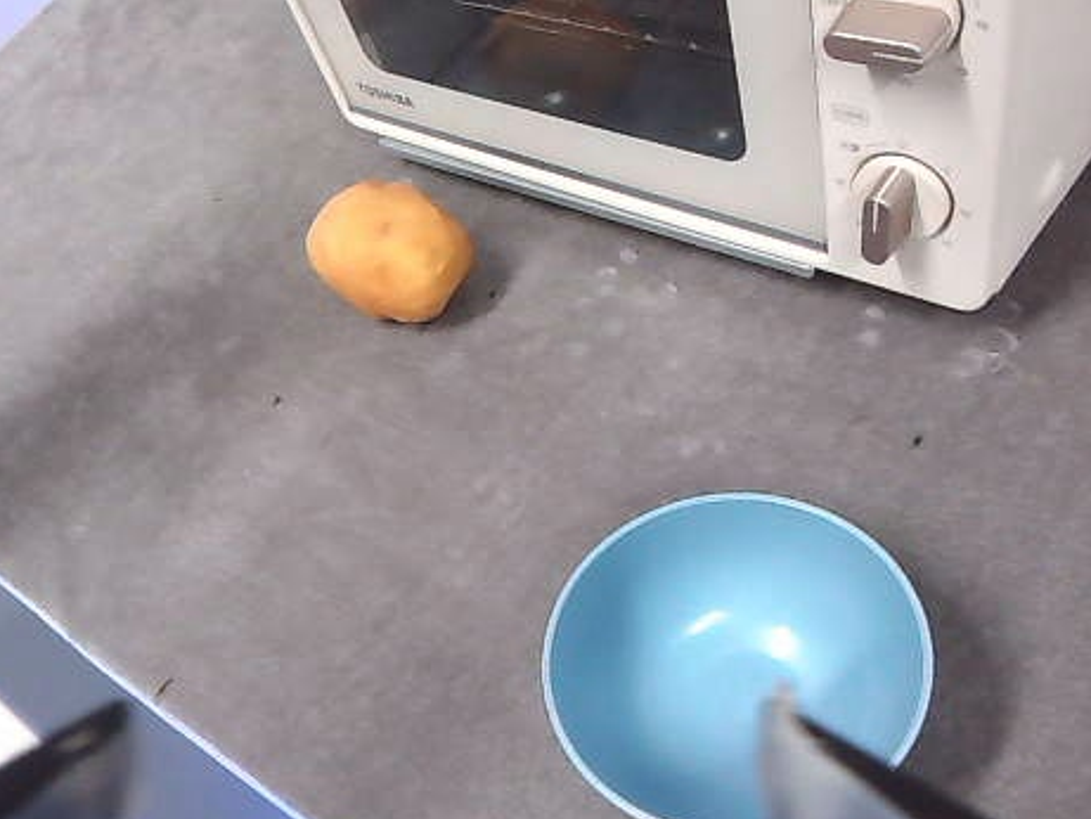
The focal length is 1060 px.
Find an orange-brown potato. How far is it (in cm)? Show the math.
Pixel: (389, 247)
Opposite edges: (322, 205), (456, 294)
Span in pixels = sqrt((456 - 322)^2 + (294 - 205)^2) = 161 px
Real span ≈ 8.1 cm
Depth = focal length * real span / span in pixels = 1060 * 8.1 / 161 = 53.3 cm
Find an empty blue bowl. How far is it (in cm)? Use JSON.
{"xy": [739, 659], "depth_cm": 39.7}
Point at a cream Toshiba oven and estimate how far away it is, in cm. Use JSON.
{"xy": [668, 65], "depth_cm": 41.0}
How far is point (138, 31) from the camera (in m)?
0.779
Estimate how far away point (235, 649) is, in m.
0.471
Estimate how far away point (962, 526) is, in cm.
39.6
